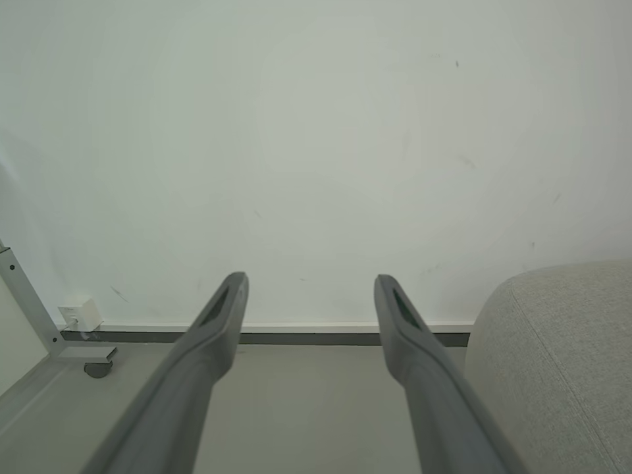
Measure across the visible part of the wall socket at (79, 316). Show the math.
Physical span ~ 8.9 cm
Edges: (67, 321), (97, 310)
Span in pixels = sqrt((97 - 67)**2 + (321 - 310)**2) = 32 px
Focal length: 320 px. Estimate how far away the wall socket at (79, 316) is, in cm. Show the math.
Distance from the camera = focal length * physical span / span in pixels = 320 * 8.9 / 32 = 89.0 cm
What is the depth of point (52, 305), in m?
0.947
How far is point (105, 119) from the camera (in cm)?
66.2
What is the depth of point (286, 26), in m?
0.526
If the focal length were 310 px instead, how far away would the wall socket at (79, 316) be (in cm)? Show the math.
Distance from the camera = focal length * physical span / span in pixels = 310 * 8.9 / 32 = 86.2 cm
